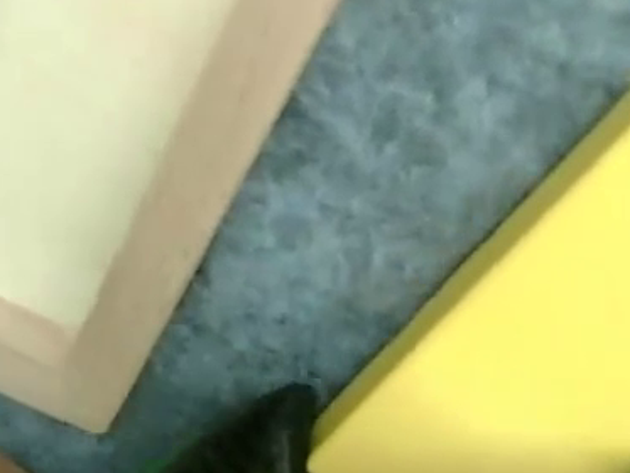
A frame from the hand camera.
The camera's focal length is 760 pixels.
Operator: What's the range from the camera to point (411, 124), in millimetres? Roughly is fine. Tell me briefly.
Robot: Looks like 97 millimetres.
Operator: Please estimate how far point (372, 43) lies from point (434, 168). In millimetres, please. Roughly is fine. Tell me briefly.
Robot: Best guess: 18 millimetres.
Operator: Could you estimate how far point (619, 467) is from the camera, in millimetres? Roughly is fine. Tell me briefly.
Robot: Roughly 103 millimetres from the viewpoint.
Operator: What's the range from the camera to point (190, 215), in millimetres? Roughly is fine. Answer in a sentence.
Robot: The camera is 97 millimetres from point (190, 215).
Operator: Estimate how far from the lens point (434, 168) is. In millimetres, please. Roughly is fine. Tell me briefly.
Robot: Maybe 99 millimetres.
